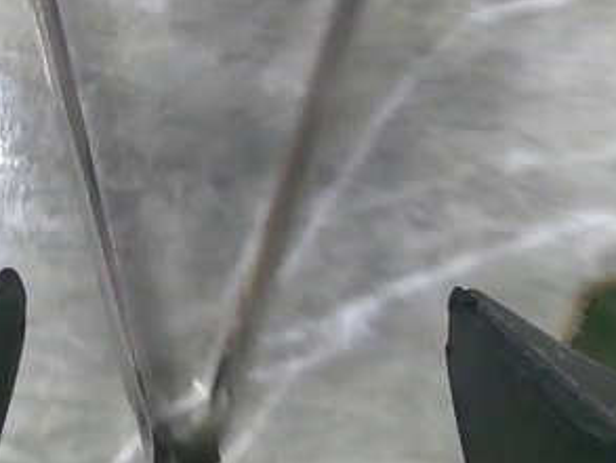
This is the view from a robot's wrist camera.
[INFO] the spot at pixel x=583, y=419 depth estimate (centimeters): 9.0
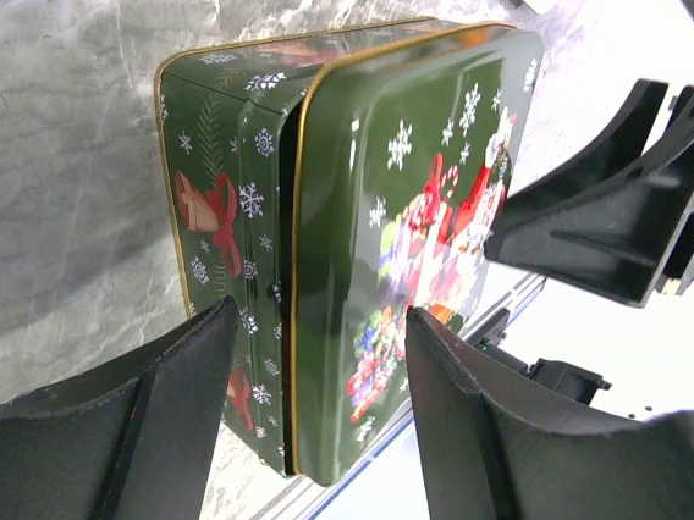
[INFO] the spot at pixel x=306, y=332 depth estimate (centimeters): 15.4
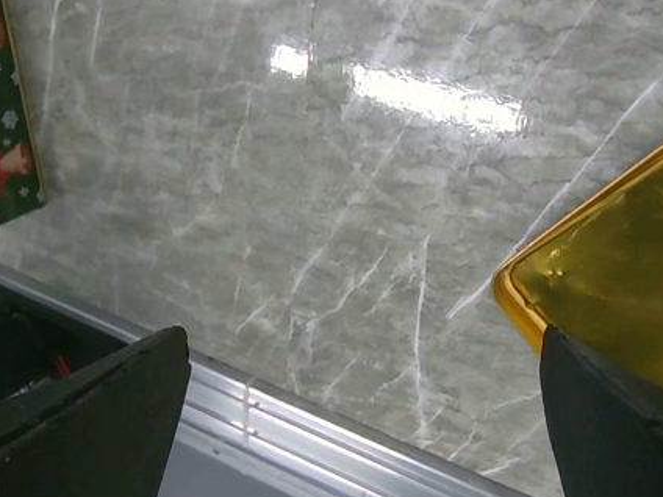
[INFO] the spot at pixel x=562, y=138 depth estimate (centimeters): 26.1
